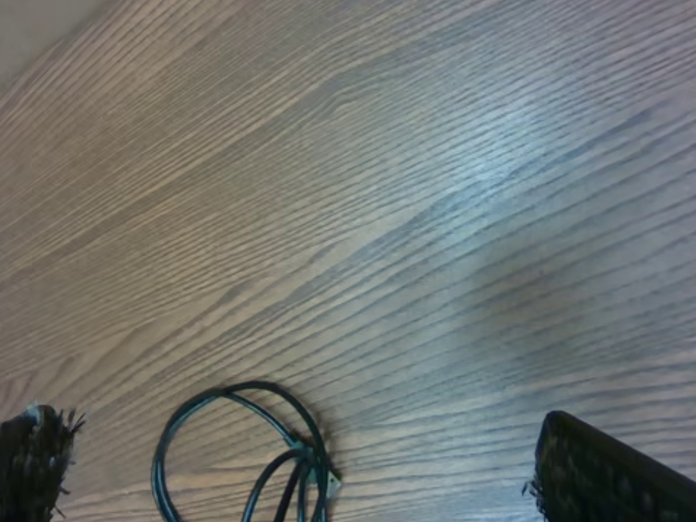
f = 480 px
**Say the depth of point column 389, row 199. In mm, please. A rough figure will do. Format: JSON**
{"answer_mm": 304}

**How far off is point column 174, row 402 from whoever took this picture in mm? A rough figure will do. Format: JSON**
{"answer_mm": 361}

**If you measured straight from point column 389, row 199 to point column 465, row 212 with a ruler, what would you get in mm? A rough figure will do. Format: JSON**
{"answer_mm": 47}

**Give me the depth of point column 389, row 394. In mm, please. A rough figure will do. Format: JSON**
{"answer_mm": 309}

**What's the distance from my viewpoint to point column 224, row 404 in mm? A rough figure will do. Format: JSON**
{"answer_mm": 347}

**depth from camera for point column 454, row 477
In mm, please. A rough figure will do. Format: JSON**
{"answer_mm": 299}

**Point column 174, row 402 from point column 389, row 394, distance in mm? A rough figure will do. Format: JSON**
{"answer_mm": 172}

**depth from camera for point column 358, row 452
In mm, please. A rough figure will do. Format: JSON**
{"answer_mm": 317}

